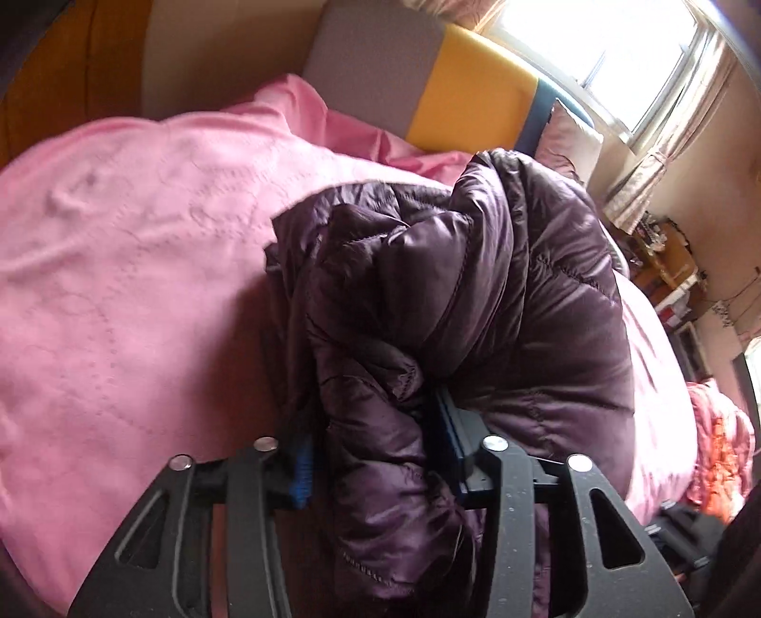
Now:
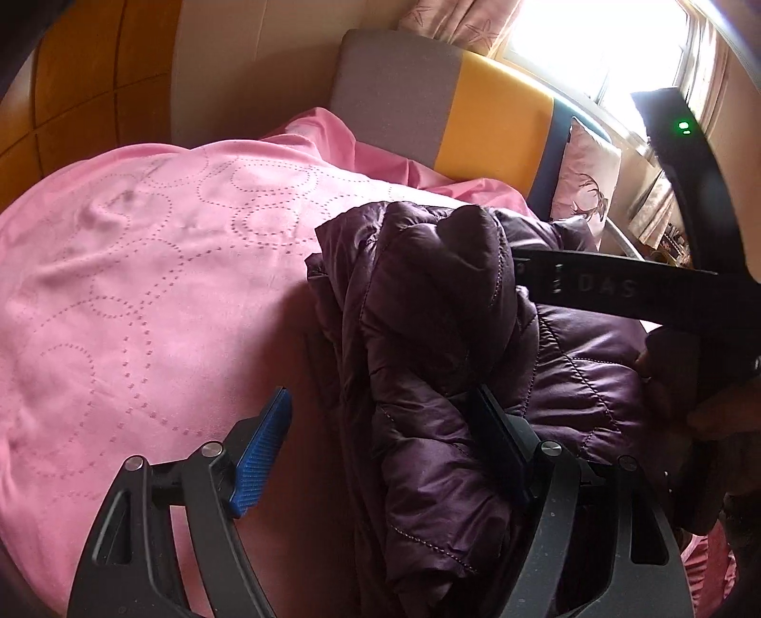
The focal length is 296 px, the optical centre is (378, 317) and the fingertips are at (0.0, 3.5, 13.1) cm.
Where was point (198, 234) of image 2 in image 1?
[156, 222]
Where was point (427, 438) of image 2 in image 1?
[374, 459]
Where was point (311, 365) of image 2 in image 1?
[266, 362]
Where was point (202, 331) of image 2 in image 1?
[161, 327]
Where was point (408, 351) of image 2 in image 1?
[357, 361]
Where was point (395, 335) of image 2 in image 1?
[342, 346]
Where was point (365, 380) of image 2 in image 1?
[312, 391]
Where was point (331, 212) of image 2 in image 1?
[290, 195]
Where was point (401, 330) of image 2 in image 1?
[346, 341]
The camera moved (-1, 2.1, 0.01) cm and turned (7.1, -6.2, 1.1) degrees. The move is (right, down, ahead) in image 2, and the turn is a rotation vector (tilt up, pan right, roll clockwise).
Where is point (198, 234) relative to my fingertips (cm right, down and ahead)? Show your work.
In image 1: (156, 222)
Lens distortion: too large to triangulate
Depth by eye ≈ 22.8 cm
Right of the camera ≈ -16.6 cm
Down from the camera ≈ -7.6 cm
From the fingertips = (right, down, depth) - fingertips = (-16.6, -7.6, 22.8) - (0.0, 3.5, 13.1) = (-16.6, -11.1, 9.7) cm
Between the fingers? no
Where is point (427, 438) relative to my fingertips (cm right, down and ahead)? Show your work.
In image 1: (374, 459)
Lens distortion: small
With the camera's turn undone = (374, 459) rotated by (-7.1, 6.2, -1.1) degrees = (410, 508)
Disparity in y = 508 - 438 = 70 px
Pixels from centre = 508 - 317 = 191 px
Depth = (focal length × move down - pixels from centre × move ahead) / disparity = (296 × 2.1 - 191 × 0.01) / 70 = (621.6 - 1.91) / 70 = 619.69 / 70 = 8.9 cm
Right of the camera ≈ 1.6 cm
Down from the camera ≈ 3.9 cm
From the fingertips = (right, down, depth) - fingertips = (1.6, 3.9, 8.9) - (0.0, 3.5, 13.1) = (1.6, 0.4, -4.2) cm
Between the fingers? maybe
